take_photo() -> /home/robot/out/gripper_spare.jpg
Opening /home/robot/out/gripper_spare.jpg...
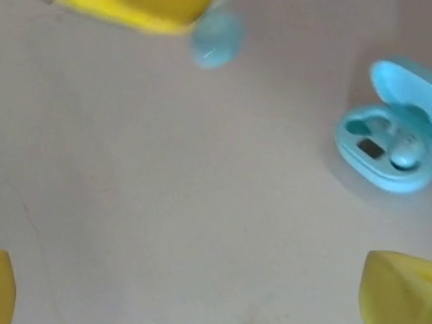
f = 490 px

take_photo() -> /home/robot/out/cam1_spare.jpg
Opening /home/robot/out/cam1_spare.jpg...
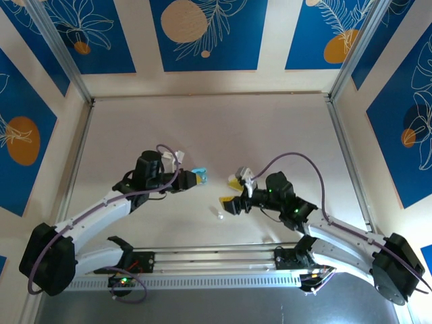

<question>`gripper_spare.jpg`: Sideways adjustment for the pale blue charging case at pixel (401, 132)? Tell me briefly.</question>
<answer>About 0.118 m right, I think.</answer>
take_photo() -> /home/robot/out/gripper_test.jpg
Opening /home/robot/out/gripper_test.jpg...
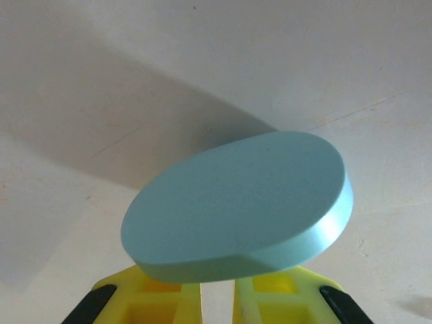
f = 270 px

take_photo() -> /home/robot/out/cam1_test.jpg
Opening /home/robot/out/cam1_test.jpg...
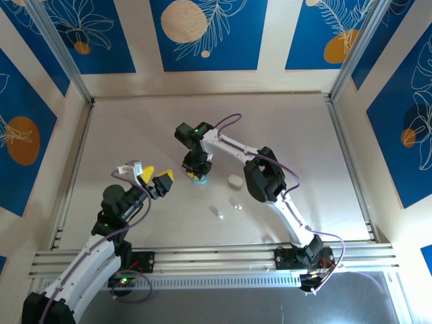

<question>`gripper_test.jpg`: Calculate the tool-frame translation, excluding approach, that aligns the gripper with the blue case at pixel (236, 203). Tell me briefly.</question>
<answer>0.004 m right and 0.038 m up should do it.</answer>
